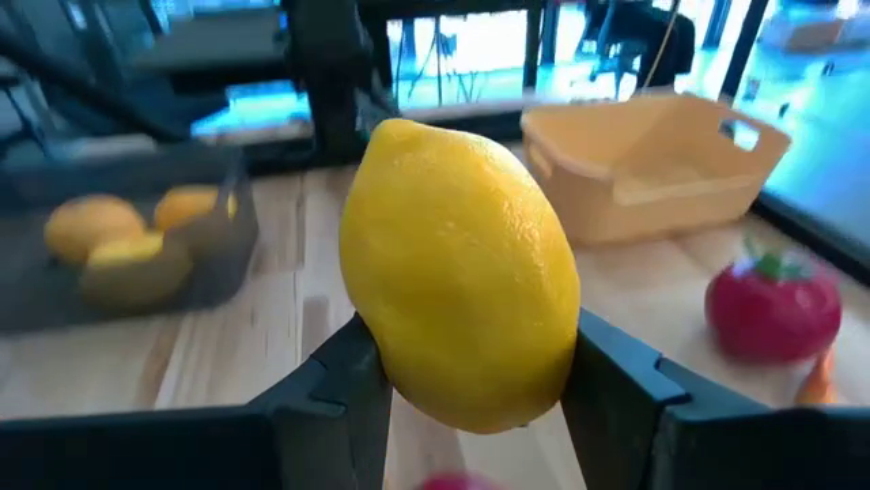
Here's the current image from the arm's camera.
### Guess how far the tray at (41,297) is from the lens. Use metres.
~0.298m

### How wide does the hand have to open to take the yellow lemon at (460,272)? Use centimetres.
~4.2cm

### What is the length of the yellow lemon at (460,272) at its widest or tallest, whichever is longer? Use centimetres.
~6.6cm

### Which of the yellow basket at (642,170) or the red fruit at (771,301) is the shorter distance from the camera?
the red fruit

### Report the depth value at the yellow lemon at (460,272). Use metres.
~0.077m

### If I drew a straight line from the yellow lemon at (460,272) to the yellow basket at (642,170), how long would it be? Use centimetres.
~45.5cm

